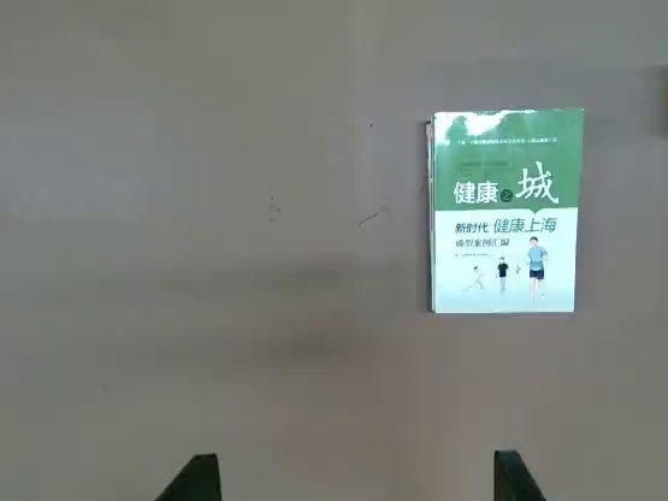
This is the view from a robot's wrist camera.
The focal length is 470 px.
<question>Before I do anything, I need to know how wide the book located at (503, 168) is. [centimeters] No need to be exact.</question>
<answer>18</answer>
